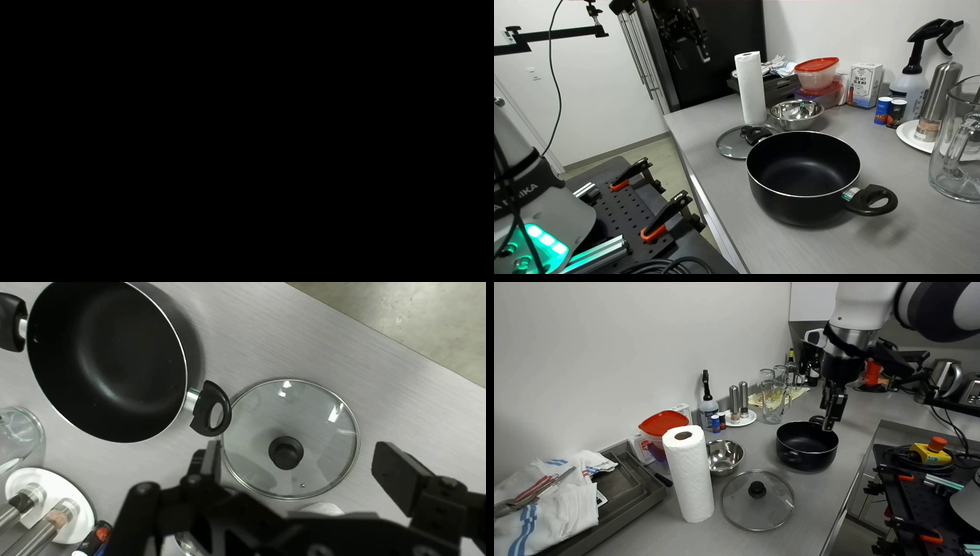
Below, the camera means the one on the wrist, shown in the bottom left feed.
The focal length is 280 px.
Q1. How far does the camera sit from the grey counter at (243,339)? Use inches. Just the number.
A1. 17.8

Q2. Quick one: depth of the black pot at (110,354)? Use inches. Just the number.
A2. 19.6

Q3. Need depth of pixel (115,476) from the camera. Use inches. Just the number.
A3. 24.5

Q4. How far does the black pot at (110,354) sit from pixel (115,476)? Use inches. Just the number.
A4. 10.9

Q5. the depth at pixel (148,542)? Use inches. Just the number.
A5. 3.3

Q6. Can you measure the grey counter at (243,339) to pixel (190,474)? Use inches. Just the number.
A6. 14.5

